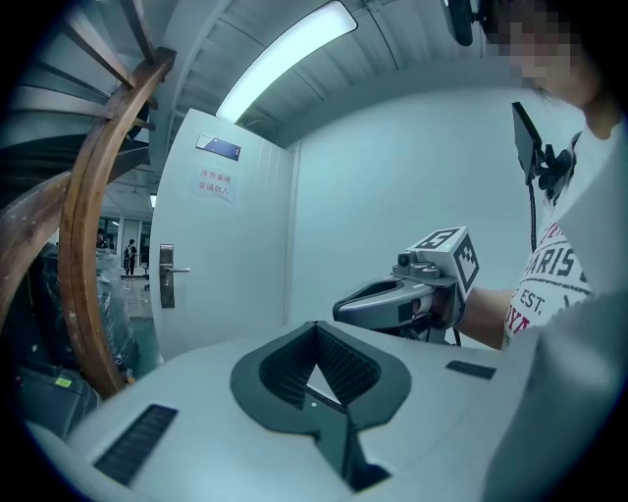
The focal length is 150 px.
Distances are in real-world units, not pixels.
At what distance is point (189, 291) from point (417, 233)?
1302mm

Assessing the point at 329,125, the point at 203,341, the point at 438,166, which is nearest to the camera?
the point at 438,166

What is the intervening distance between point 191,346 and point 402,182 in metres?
1.59

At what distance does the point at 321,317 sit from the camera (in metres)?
1.00

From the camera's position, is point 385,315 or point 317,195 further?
point 317,195

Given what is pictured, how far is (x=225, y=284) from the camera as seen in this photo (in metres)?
0.85

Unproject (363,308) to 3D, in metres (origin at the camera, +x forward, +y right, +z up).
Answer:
(0.141, 0.050, -0.058)

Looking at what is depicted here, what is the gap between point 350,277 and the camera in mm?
895

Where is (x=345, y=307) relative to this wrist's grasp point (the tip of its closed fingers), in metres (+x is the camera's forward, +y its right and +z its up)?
(0.036, 0.025, -0.005)

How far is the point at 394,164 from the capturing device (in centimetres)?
74.7

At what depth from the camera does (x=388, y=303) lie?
5.43 inches

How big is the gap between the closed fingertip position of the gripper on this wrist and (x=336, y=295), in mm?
882

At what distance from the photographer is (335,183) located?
3.193 ft

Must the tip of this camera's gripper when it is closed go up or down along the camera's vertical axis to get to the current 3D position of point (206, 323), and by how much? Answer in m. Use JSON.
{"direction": "down", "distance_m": 0.391}

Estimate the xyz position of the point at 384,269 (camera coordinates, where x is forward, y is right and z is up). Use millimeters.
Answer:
(785, 392, -101)

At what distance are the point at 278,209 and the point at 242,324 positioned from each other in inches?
35.54

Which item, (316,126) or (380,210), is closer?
(380,210)

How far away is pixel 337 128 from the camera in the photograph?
3.168 feet

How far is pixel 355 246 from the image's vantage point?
886 mm

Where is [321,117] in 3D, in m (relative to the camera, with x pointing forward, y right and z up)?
(1.056, 0.062, 1.203)

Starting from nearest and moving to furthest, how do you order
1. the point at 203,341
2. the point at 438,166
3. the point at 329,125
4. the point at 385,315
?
the point at 385,315 → the point at 438,166 → the point at 203,341 → the point at 329,125

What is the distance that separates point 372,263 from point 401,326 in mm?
702

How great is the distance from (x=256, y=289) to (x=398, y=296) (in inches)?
40.75

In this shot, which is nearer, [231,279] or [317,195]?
[231,279]

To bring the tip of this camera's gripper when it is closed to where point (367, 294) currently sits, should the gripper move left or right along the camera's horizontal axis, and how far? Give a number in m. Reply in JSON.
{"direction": "right", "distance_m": 0.063}

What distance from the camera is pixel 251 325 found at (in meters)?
0.97

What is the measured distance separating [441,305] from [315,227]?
0.95 meters
